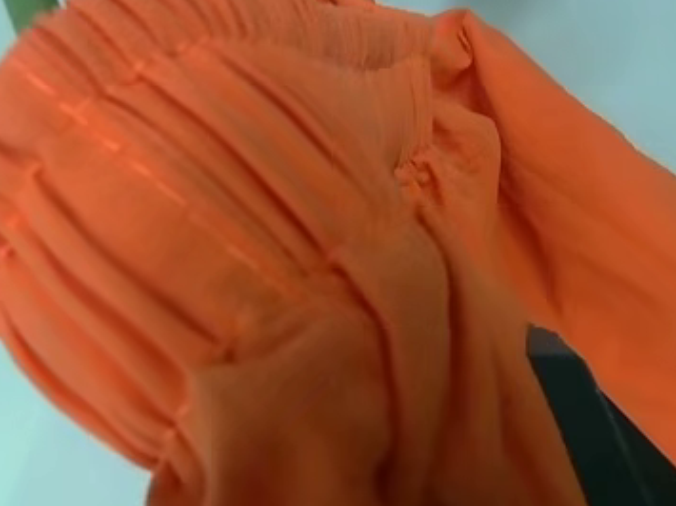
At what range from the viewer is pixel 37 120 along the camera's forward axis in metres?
0.070

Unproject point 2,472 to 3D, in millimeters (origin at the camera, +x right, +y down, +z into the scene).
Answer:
(-137, 90, 297)

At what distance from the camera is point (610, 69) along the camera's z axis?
11.86 inches

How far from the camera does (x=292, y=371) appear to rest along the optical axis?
3.08 inches

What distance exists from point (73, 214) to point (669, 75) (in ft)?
0.914

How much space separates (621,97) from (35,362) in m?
0.268

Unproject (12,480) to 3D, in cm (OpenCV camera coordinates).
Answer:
(-13.2, 9.2, 29.5)

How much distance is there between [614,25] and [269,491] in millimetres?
286

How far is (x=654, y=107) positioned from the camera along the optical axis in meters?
0.289

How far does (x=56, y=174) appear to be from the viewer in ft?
0.230

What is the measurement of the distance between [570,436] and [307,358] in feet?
0.095

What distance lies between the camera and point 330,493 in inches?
3.13

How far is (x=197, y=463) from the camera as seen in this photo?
0.080 m

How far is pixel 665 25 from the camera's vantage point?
0.305 metres

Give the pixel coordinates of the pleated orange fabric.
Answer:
(298, 318)
